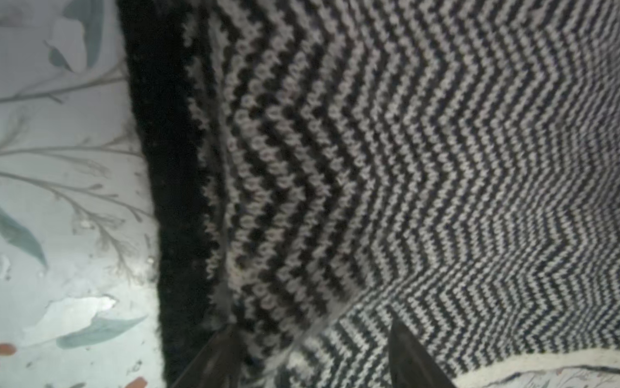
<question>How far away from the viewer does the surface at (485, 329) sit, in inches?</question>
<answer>Looks like 6.4 inches.</answer>
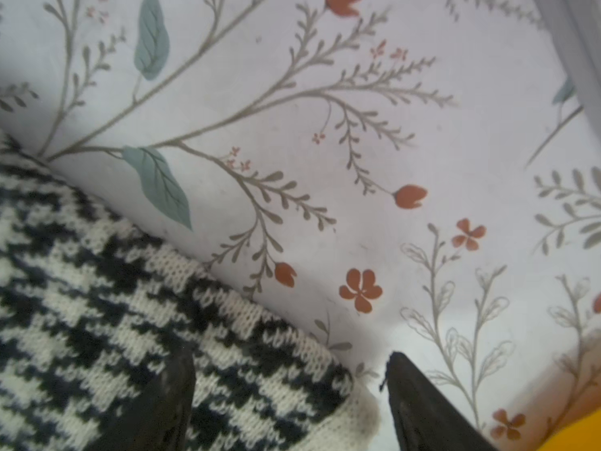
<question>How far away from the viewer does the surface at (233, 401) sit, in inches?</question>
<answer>Looks like 4.3 inches.</answer>
